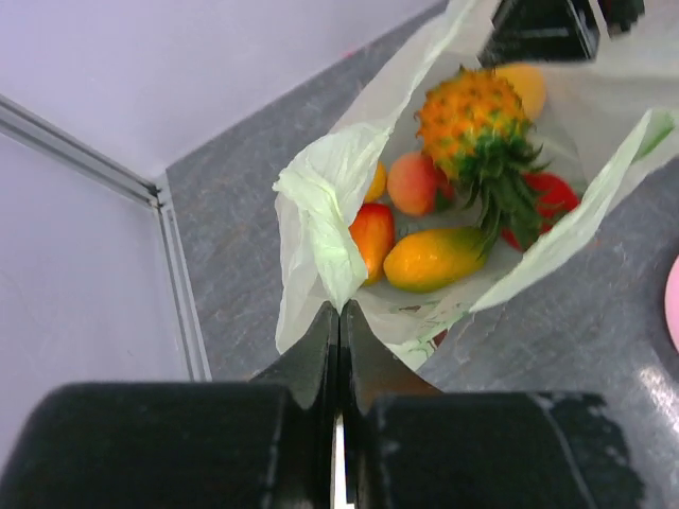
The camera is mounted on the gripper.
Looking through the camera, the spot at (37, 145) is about 539 mm away.
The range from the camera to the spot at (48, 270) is 481 mm.
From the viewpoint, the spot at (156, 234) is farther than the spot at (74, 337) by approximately 206 mm.
